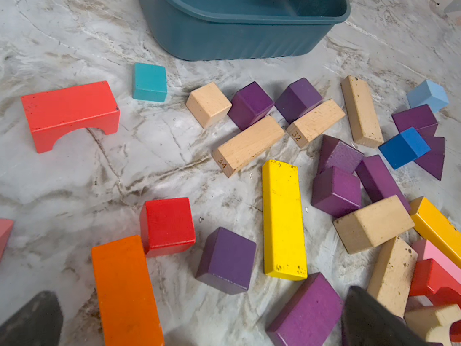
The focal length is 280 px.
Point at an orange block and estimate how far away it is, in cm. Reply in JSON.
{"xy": [129, 319], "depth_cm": 15.1}
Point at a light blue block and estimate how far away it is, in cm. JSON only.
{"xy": [149, 75], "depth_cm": 24.9}
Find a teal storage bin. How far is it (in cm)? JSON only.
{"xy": [222, 5], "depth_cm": 35.1}
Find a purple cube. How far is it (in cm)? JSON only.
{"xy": [301, 328], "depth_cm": 19.2}
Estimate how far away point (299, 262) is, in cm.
21.3
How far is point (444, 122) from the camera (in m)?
0.397
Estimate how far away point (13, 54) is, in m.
0.232
